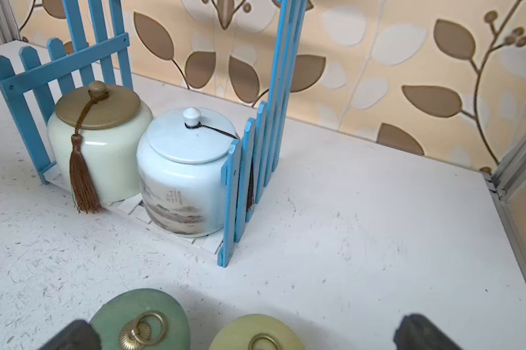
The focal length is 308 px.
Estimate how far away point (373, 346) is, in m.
0.328
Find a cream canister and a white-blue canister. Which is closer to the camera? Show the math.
Cream canister: pixel (100, 147), depth: about 35.5 cm
White-blue canister: pixel (183, 175), depth: about 30.8 cm
Depths: 30.8 < 35.5
Closer to the camera: white-blue canister
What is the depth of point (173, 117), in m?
0.351
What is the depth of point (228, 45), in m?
0.633
